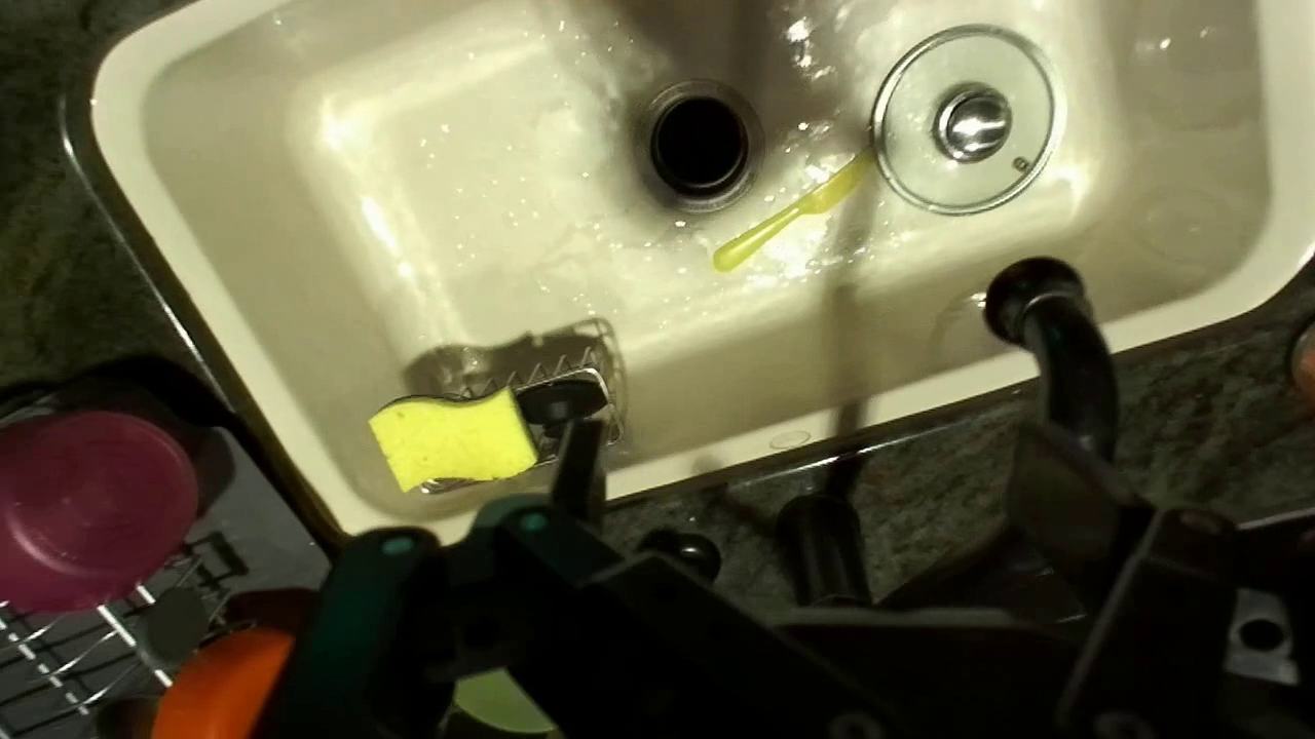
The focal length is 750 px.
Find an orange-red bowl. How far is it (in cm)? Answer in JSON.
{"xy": [221, 688], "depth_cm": 46.5}
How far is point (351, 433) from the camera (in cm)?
62.1
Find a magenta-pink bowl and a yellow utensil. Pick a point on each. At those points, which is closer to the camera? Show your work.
Magenta-pink bowl: at (92, 509), depth ≈ 41.2 cm
Yellow utensil: at (791, 219), depth ≈ 67.8 cm
Depths: 41.2 < 67.8
Closer: magenta-pink bowl
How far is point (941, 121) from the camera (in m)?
0.62
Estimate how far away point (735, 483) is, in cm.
53.8
